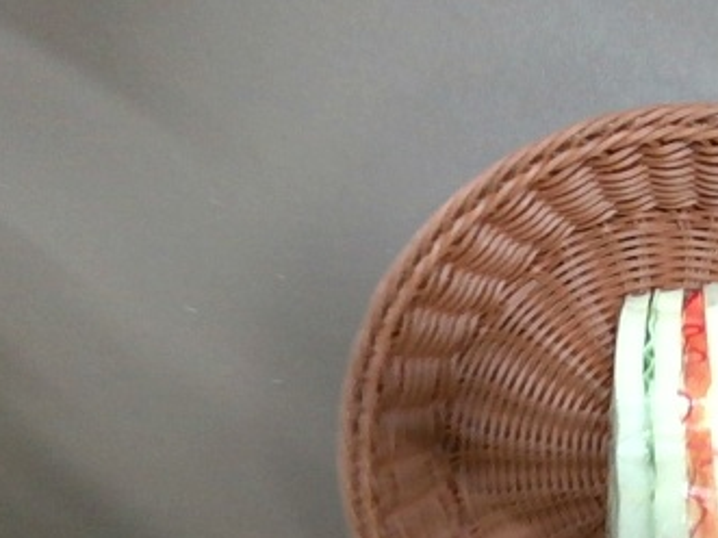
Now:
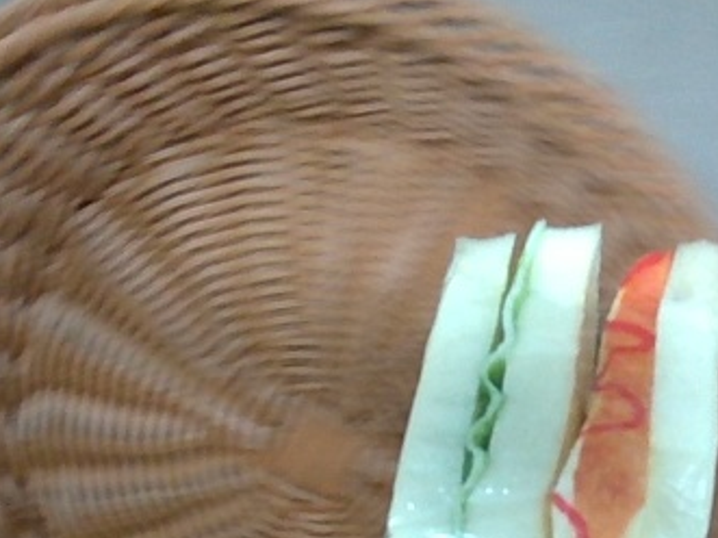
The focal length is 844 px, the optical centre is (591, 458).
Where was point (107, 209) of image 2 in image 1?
[590, 238]
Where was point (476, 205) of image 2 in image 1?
out of view
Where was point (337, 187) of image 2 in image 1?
out of view
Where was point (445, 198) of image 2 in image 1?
out of view
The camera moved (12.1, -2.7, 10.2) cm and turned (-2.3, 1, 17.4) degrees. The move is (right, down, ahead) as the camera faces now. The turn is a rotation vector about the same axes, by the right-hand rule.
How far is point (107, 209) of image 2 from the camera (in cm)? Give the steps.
In image 1: (590, 238)
Lens distortion: small
Corrected for the turn = (590, 238) rotated by (2.3, -1, -17.4) degrees = (504, 214)
Shift in x = 504 - 107 = 397 px
Pixels from centre = 504 - 591 = -87 px
Depth = (focal length * move right - pixels from centre * move ahead) / shift = (844 * 12.1 - (-87) * 10.2) / 397 = (10212.4 - (-887.4)) / 397 = 11099.8 / 397 = 28.0 cm
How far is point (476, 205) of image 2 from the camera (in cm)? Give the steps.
In image 1: out of view, so can't triangulate
Estimated depth ~ 27.7 cm
